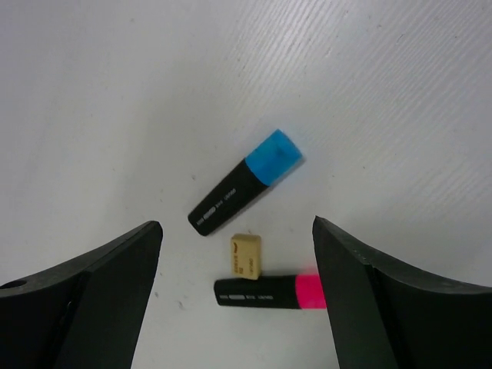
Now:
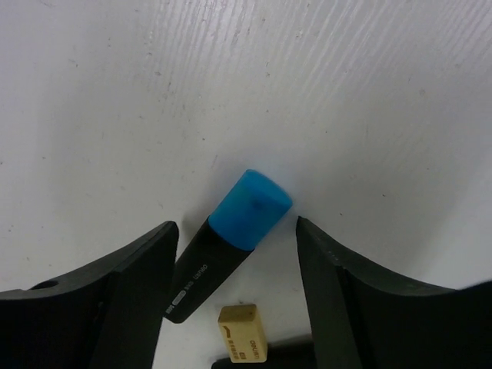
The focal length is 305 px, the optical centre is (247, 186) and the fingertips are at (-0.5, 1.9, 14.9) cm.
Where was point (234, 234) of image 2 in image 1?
[260, 169]
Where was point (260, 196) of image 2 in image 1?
[283, 147]
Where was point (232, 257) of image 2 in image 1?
[254, 187]
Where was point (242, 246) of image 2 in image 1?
[262, 180]
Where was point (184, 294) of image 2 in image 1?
[213, 210]
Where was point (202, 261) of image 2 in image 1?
[232, 186]
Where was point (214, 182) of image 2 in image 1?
[255, 136]
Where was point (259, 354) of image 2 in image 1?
[253, 271]
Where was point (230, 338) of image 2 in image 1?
[236, 253]
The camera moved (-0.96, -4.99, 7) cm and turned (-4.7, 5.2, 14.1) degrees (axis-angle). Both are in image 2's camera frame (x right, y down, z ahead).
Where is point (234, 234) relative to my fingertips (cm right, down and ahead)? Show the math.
In image 1: (260, 169)
Lens distortion: small
Corrected for the turn = (260, 169) rotated by (4.7, -5.2, -14.1) degrees = (225, 145)
Shift in y = 145 - 234 = -89 px
Pixels from centre = 145 - 186 = -41 px
Depth = (focal length * move down - pixels from centre * move ahead) / shift = (305 * (-4.99) - (-41) * 7) / (-89) = (-1521.95 - (-287)) / (-89) = -1234.95 / (-89) = 13.9 cm
Right of the camera = (x - centre x) * depth / focal length = (234 - 247) * 13.9 / 305 = -0.6 cm
Down from the camera = (y - centre y) * depth / focal length = (234 - 186) * 13.9 / 305 = 2.2 cm
From the fingertips = (right, down, depth) - fingertips = (-0.6, 2.2, 13.9) - (-0.5, 1.9, 14.9) = (-0.1, 0.3, -1.0) cm
Between the fingers? yes
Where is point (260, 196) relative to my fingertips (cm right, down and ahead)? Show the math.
In image 1: (283, 147)
Lens distortion: small
Corrected for the turn = (283, 147) rotated by (4.7, -5.2, -14.1) degrees = (242, 117)
Shift in y = 117 - 196 = -79 px
Pixels from centre = 117 - 186 = -69 px
Depth = (focal length * move down - pixels from centre * move ahead) / shift = (305 * (-4.99) - (-69) * 7) / (-79) = (-1521.95 - (-483)) / (-79) = -1038.95 / (-79) = 13.2 cm
Right of the camera = (x - centre x) * depth / focal length = (260 - 247) * 13.2 / 305 = 0.6 cm
Down from the camera = (y - centre y) * depth / focal length = (196 - 186) * 13.2 / 305 = 0.4 cm
From the fingertips = (right, down, depth) - fingertips = (0.6, 0.4, 13.2) - (-0.5, 1.9, 14.9) = (1.1, -1.5, -1.7) cm
Between the fingers? no
